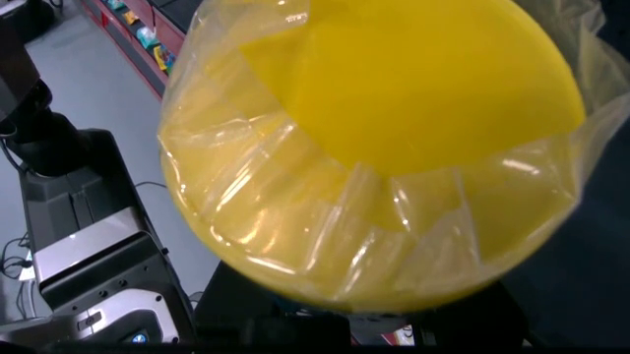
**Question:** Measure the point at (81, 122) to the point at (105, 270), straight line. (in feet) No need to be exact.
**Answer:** 5 feet

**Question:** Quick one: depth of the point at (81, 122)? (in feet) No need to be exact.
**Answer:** 6 feet

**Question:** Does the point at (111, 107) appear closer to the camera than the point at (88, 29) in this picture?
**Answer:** Yep

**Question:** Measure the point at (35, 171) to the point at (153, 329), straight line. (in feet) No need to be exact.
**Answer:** 1 foot

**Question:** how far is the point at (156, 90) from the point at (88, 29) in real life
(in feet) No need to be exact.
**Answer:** 3 feet

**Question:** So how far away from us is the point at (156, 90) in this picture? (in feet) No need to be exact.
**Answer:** 6 feet

